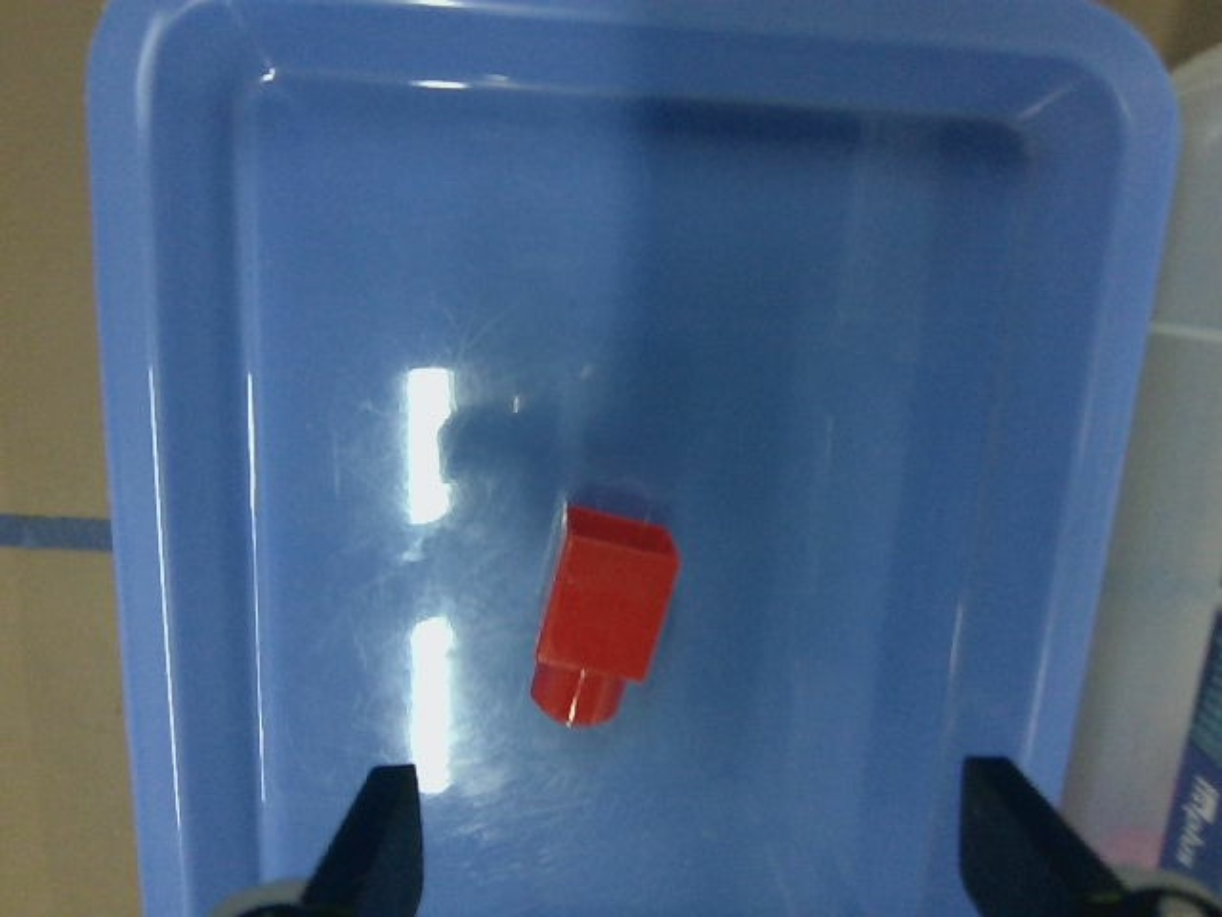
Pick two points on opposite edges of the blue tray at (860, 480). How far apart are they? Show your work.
Real size ≈ 26.1 cm
Edges: (109, 458), (1123, 458)
Apparent size = 1123 - 109 = 1014 px
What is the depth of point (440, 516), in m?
0.252
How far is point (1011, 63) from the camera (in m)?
0.215
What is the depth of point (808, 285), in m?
0.246
